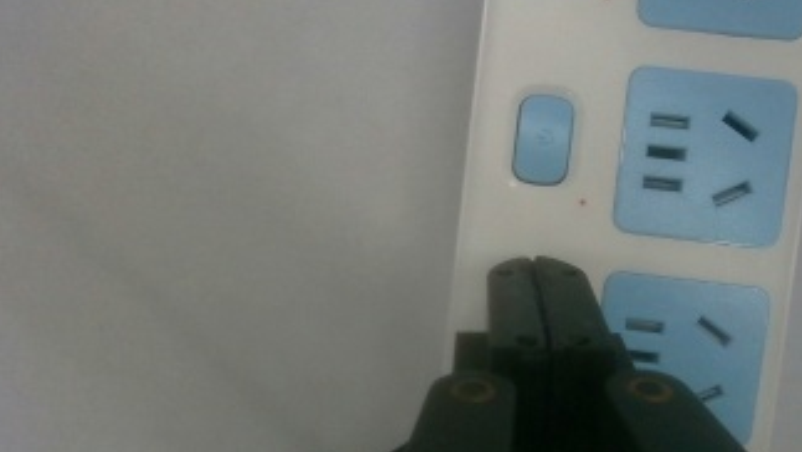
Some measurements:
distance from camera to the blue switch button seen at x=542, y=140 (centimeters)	11
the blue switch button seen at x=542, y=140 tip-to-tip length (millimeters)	18
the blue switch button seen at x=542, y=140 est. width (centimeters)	1
